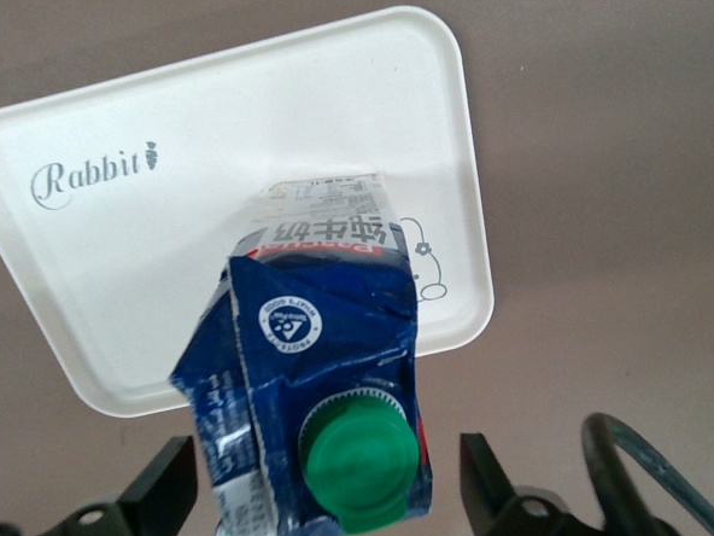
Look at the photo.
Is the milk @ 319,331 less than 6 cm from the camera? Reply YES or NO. NO.
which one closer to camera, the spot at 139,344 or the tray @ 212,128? The nearer one is the tray @ 212,128.
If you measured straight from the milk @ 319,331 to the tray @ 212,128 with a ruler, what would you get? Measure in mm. Just about 195 mm.
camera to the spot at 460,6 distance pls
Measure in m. It's roughly 0.265 m from the lens.
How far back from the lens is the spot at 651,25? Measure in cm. It's about 27.2 cm away.
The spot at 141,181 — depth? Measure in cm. About 28.4 cm from the camera.
